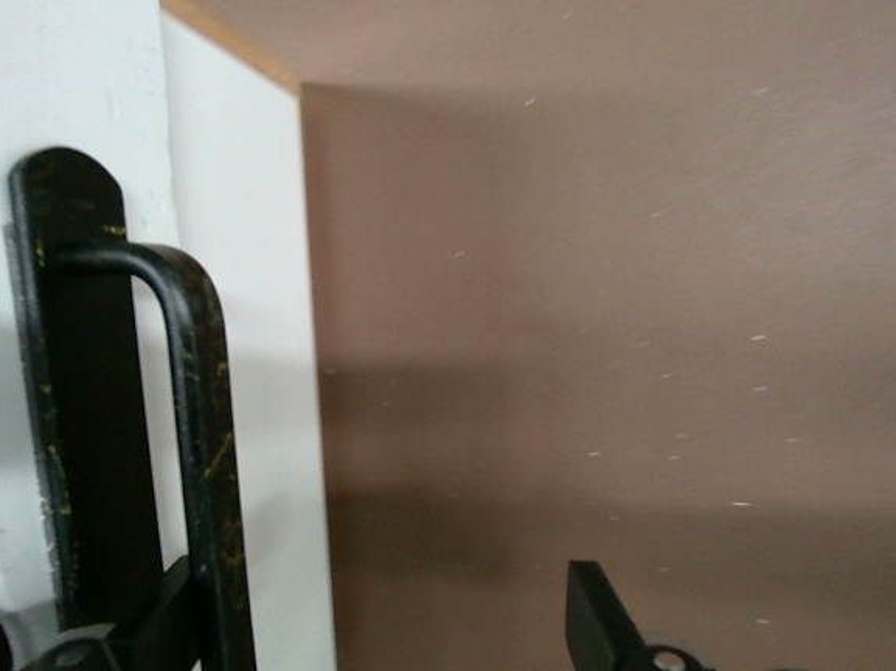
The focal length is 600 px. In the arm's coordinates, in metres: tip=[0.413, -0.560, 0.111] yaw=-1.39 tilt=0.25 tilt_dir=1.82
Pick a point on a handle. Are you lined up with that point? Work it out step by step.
Handle: at (205, 455)
Spot straight below the gripper: (471, 471)
Offset right in the picture ≈ -0.025 m
Offset up in the picture ≈ 0.049 m
Picture right, in the arm's axes = (cos(yaw), sin(yaw)) = (cos(-1.39), sin(-1.39)) = (0.180, -0.984)
Picture up, in the arm's axes = (-sin(yaw), cos(yaw)) = (0.984, 0.180)
Move = offset right * picture right + offset up * picture up = -0.025 * (0.180, -0.984) + 0.049 * (0.984, 0.180) = (0.044, 0.033) m
Target = tip + move = (0.413, -0.560) + (0.044, 0.033) = (0.457, -0.527) m
Length of the move = sqrt(0.044^2 + 0.033^2) = 0.055 m
Lined up (within 0.02 m)? 0.055 >= 0.02, so no
